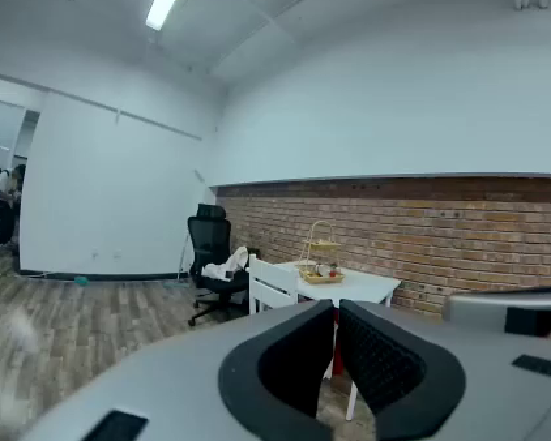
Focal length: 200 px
The surface at x=448, y=158 sits 0.8 m from the camera.
From where the picture was taken, the surface at x=354, y=90 is about 1.2 m away.
For the surface at x=485, y=157 versus the surface at x=253, y=103, the deeper object is the surface at x=253, y=103.
Looking through the camera, the surface at x=256, y=197 is about 2.2 m away.
The vector from the surface at x=448, y=158 to the surface at x=485, y=157 has a length of 0.2 m.
Out of the surface at x=485, y=242 and the surface at x=238, y=153, the one further from the camera is the surface at x=238, y=153.
The vector from the surface at x=256, y=197 to the surface at x=485, y=242 has a length of 2.1 m.
